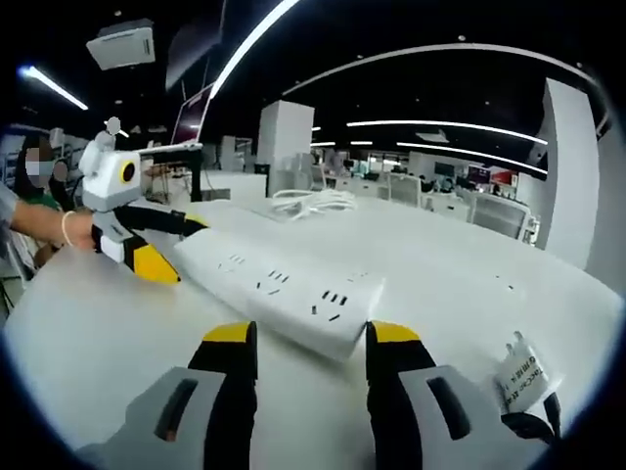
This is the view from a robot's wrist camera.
Query: Need depth of pixel (411, 169) from the camera.
a) 26.5 feet
b) 50.5 feet
c) 13.9 feet
Result: c) 13.9 feet
Query: So how far away from us is pixel (333, 399) in this picture?
a) 0.3 feet
b) 0.1 feet
Result: a) 0.3 feet
Query: Along the viewing direction, how far away is pixel (256, 62)?
a) 8.1 feet
b) 11.7 feet
c) 5.6 feet
d) 3.8 feet
Result: a) 8.1 feet
Query: closer one? pixel (454, 211) / pixel (318, 371)
a) pixel (318, 371)
b) pixel (454, 211)
Result: a) pixel (318, 371)
Query: Depth of pixel (341, 379) from the viewer (feet)?
Result: 0.3 feet
